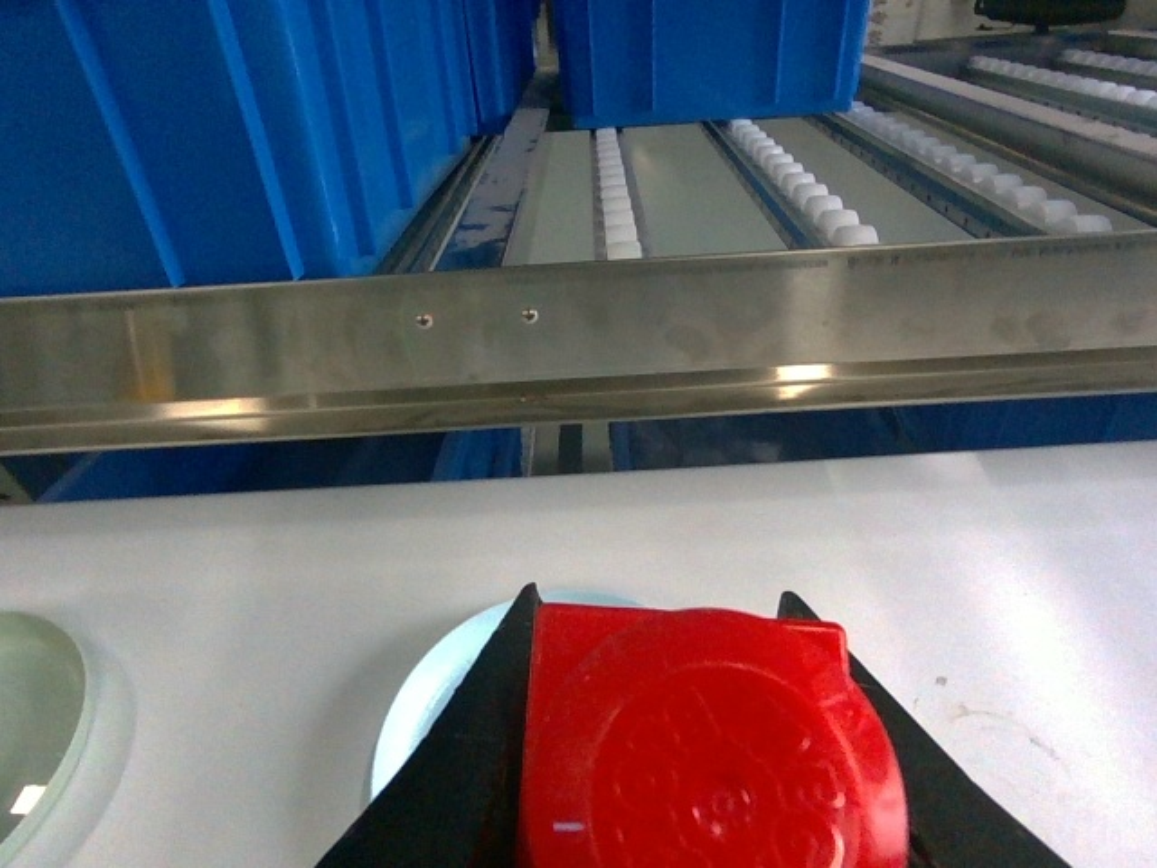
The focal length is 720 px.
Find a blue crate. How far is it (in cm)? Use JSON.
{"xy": [644, 62], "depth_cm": 75.7}
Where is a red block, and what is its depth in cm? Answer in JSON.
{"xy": [700, 736], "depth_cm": 6.2}
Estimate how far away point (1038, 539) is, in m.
0.45
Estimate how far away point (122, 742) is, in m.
0.38
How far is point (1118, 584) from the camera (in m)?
0.42
